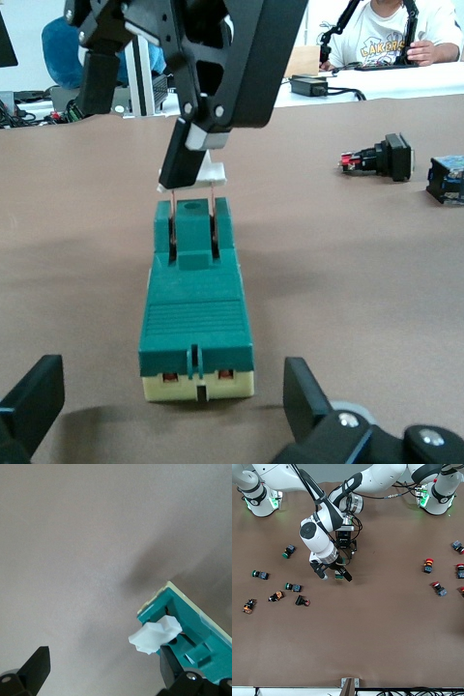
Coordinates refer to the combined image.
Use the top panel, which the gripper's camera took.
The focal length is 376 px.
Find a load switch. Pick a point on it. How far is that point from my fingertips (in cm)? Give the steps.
Where the fingertips would meet: at (173, 377), depth: about 16.4 cm
Load switch: at (195, 308), depth: about 15.6 cm
Forward = object depth - fingertip depth = 15.6 - 16.4 = -0.8 cm
Right of the fingertips: about 1.0 cm
Down from the fingertips: about -3.2 cm
Total distance = sqrt(forward^2 + right^2 + down^2) = sqrt((-0.8)^2 + 1.0^2 + (-3.2)^2) = 3.4 cm
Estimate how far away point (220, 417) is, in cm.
14.3
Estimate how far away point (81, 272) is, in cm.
24.1
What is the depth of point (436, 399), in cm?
14.4
